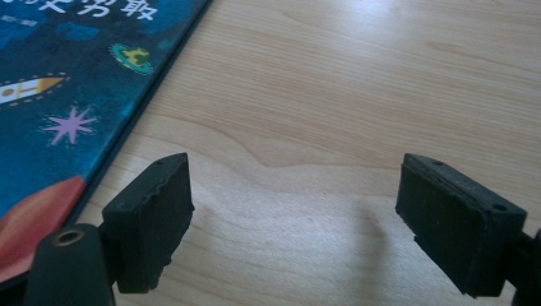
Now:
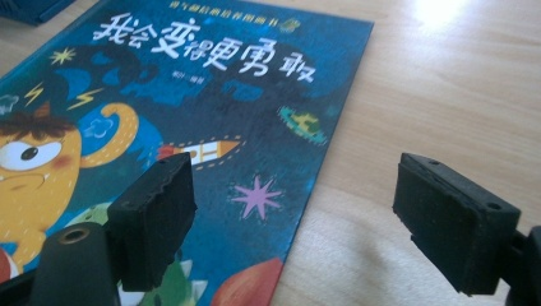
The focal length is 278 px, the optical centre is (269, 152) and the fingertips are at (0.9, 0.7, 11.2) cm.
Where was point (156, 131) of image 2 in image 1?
out of view
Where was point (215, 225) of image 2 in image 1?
[19, 154]
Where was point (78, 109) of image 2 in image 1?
out of view
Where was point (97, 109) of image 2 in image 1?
out of view
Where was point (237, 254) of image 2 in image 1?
[38, 177]
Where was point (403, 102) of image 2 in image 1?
[245, 38]
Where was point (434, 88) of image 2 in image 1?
[276, 24]
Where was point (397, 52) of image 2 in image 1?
out of view
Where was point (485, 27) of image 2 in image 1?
out of view
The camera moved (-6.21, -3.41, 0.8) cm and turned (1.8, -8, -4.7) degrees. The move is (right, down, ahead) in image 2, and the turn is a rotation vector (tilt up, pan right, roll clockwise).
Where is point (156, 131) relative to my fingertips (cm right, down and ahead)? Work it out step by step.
Same point in image 1: out of view, so can't triangulate
Depth ≈ 15.7 cm
Right of the camera = (x - centre x) · depth / focal length = (156 - 269) · 15.7 / 278 = -6.4 cm
Down from the camera = (y - centre y) · depth / focal length = (131 - 152) · 15.7 / 278 = -1.2 cm
Offset = (right, down, depth) - fingertips = (-6.4, -1.2, 15.7) - (0.9, 0.7, 11.2) = (-7.3, -1.9, 4.5) cm
Would closing now pinch that exact spot? no
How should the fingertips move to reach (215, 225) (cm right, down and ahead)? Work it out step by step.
Same point in image 1: (19, 154)
Lens distortion: small
With the camera's turn undone = (19, 154) rotated by (-1.8, 8, 4.7) degrees = (82, 145)
Shift in x = 82 - 215 = -133 px
Pixels from centre = 82 - 269 = -187 px
Depth = (focal length · move right - pixels from centre · move ahead) / shift = (278 · (-6.21) - (-187) · 0.8) / (-133) = (-1726.38 - (-149.6)) / (-133) = -1576.78 / (-133) = 11.9 cm
Right of the camera = (x - centre x) · depth / focal length = (215 - 269) · 11.9 / 278 = -2.3 cm
Down from the camera = (y - centre y) · depth / focal length = (225 - 152) · 11.9 / 278 = 3.1 cm
Offset = (right, down, depth) - fingertips = (-2.3, 3.1, 11.9) - (0.9, 0.7, 11.2) = (-3.2, 2.4, 0.7) cm
Would closing now pinch that exact spot? no
